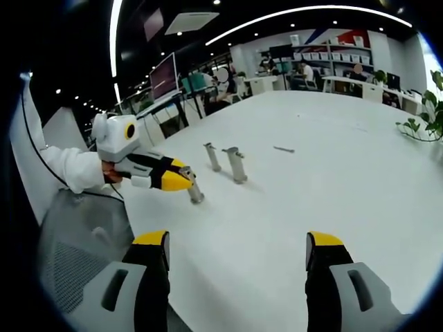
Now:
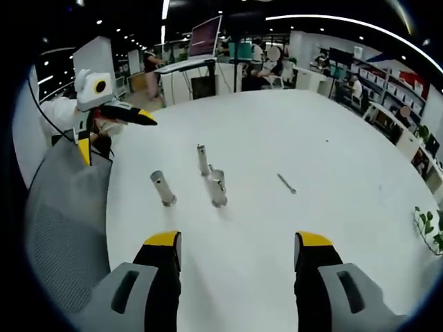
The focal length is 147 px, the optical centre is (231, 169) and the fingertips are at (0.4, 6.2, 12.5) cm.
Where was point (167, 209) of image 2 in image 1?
[199, 205]
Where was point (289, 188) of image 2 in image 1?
[288, 151]
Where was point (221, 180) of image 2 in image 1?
[235, 151]
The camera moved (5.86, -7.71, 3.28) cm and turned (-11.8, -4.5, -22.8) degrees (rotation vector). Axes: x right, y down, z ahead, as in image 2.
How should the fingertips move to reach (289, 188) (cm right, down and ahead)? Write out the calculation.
Same point in image 1: (288, 151)
Lens distortion: small
Without the rotation = (288, 151) rotated by (11.8, 4.5, 22.8) degrees = (312, 147)
Shift in y = 147 - 188 = -41 px
Pixels from centre = 147 - 169 = -22 px
Depth = (focal length * move down - pixels from centre * move ahead) / shift = (147 * (-7.71) - (-22) * 3.28) / (-41) = (-1133.37 - (-72.16)) / (-41) = -1061.21 / (-41) = 25.9 cm
Right of the camera ~ 11.0 cm
Down from the camera ~ 3.6 cm
From the fingertips = (right, down, depth) - fingertips = (11.0, 3.6, 25.9) - (0.4, 6.2, 12.5) = (10.6, -2.6, 13.4) cm
If I closed now, would that point be between the fingertips? no
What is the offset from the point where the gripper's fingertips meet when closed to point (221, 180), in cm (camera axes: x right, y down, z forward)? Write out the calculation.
Same point in image 1: (235, 151)
Lens distortion: small
Without the rotation = (235, 151) rotated by (11.8, 4.5, 22.8) degrees = (260, 125)
Shift in y = 125 - 180 = -55 px
Pixels from centre = 125 - 169 = -44 px
Depth = (focal length * move down - pixels from centre * move ahead) / shift = (147 * (-7.71) - (-44) * 3.28) / (-55) = (-1133.37 - (-144.32)) / (-55) = -989.05 / (-55) = 18.0 cm
Right of the camera = (x - centre x) * depth / focal length = (221 - 231) * 18.0 / 147 = -1.2 cm
Down from the camera = (y - centre y) * depth / focal length = (180 - 169) * 18.0 / 147 = 1.3 cm
From the fingertips = (right, down, depth) - fingertips = (-1.2, 1.3, 18.0) - (0.4, 6.2, 12.5) = (-1.6, -4.9, 5.5) cm
If I closed now, would that point be between the fingertips? no
